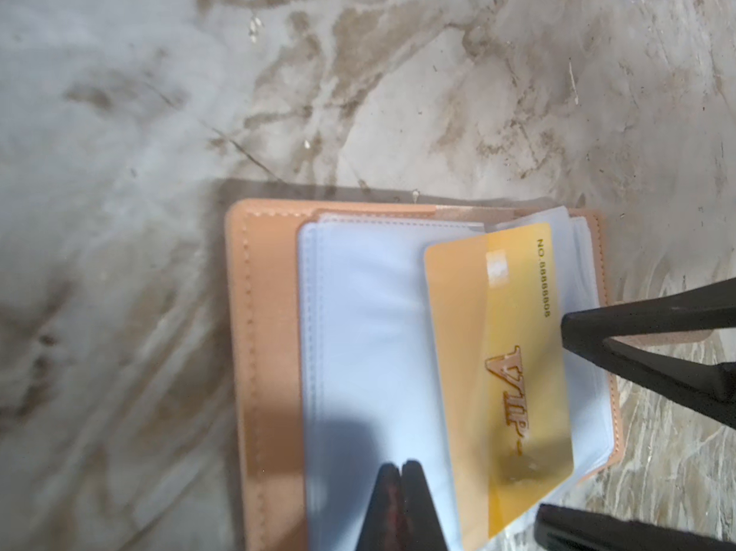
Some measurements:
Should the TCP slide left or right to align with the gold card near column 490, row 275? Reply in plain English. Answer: Right, I think.
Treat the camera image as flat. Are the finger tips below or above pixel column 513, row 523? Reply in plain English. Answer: The finger tips appear above pixel column 513, row 523 in the camera image.
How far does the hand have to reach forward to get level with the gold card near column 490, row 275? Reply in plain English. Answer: I'd say 0.046 meters.
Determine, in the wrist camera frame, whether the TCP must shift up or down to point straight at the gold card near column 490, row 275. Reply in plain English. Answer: It has to go up to point at the gold card near column 490, row 275.
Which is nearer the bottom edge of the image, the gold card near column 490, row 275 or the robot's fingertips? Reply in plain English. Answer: The robot's fingertips are closer to the bottom edge than the gold card near column 490, row 275.
